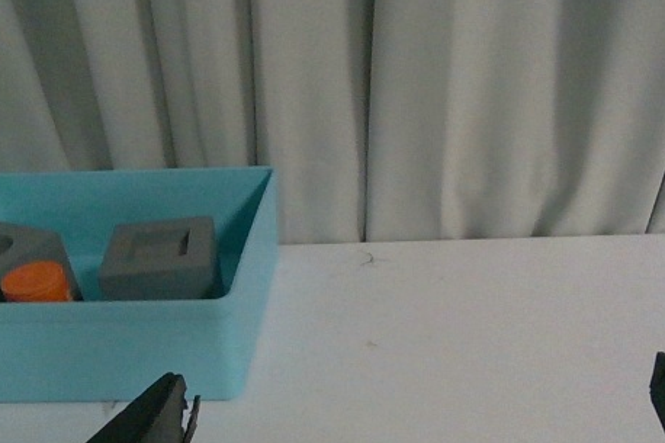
gap fingertips the orange cylinder (centimetres) = 44.3
